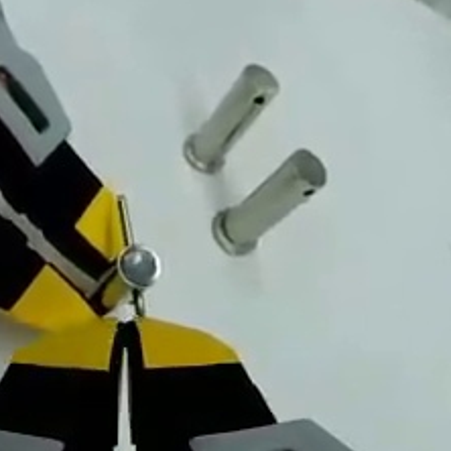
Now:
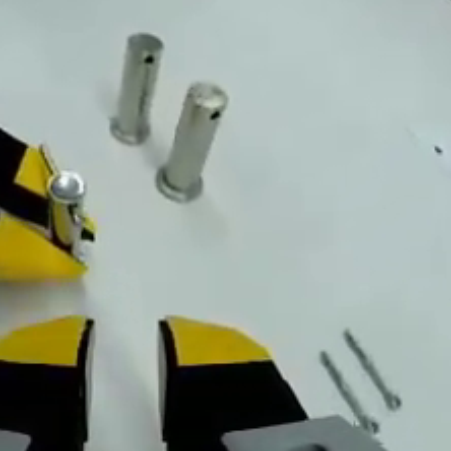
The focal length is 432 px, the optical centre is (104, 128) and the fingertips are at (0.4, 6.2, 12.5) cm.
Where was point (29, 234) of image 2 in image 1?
[70, 292]
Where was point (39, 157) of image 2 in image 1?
[114, 208]
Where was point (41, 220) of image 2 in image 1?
[92, 274]
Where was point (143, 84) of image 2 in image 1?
[241, 118]
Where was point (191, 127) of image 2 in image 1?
[278, 191]
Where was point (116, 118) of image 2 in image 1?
[194, 137]
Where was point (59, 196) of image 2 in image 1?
[129, 276]
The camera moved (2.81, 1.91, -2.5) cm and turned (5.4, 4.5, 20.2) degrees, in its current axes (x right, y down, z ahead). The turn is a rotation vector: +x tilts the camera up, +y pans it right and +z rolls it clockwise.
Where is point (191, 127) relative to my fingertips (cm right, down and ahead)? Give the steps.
Same point in image 1: (278, 191)
Lens distortion: too large to triangulate
Depth by eye ≈ 20.3 cm
Right of the camera = (x − centre x) × depth / focal length = (191 − 104) × 20.3 / 432 = 4.1 cm
Down from the camera = (y − centre y) × depth / focal length = (127 − 128) × 20.3 / 432 = 0.0 cm
From the fingertips = (right, down, depth) − fingertips = (4.1, 0.0, 20.3) − (0.4, 6.2, 12.5) = (3.7, -6.2, 7.8) cm
Would the fingertips close on that exact spot? no
